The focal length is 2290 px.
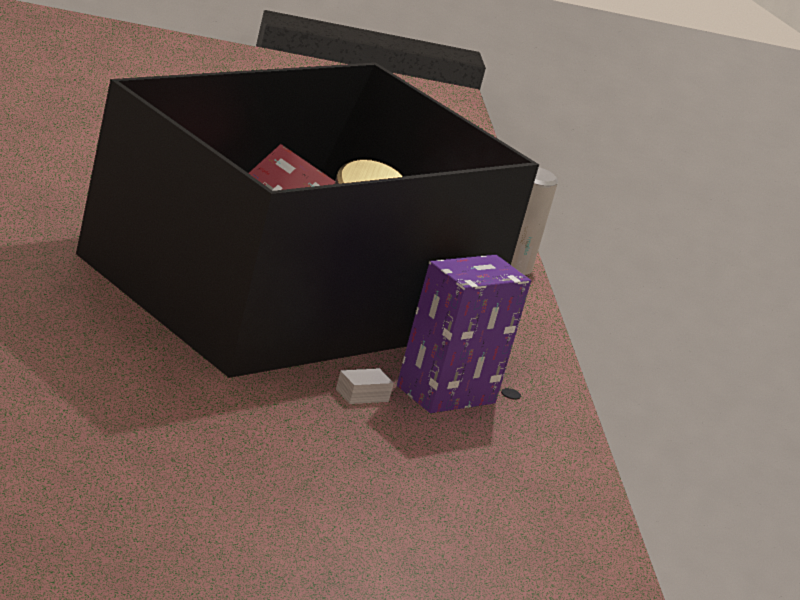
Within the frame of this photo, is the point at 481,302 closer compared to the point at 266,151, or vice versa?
the point at 481,302

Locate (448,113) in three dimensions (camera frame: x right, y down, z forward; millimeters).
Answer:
(58, -223, 2732)

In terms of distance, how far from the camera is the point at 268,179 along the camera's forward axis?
2.687 metres

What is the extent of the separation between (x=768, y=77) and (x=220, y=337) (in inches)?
193.68

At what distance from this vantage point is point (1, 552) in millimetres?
2055

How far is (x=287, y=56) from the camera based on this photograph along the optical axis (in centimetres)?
344.1

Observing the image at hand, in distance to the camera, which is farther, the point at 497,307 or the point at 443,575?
the point at 497,307

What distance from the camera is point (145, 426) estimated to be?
2.323 meters

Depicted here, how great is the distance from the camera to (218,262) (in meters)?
2.451

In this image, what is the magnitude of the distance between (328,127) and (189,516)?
0.764 meters

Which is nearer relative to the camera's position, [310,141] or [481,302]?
[481,302]

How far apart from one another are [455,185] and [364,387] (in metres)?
0.259

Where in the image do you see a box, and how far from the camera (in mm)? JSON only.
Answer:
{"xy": [463, 333], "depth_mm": 2468}

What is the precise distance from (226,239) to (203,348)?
0.131 metres

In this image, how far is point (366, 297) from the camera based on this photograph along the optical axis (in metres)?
2.549

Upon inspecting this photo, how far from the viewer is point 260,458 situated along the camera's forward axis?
2320 mm

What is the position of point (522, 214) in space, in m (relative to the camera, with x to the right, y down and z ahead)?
(0.143, -0.099, 2.662)

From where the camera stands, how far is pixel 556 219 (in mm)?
5633
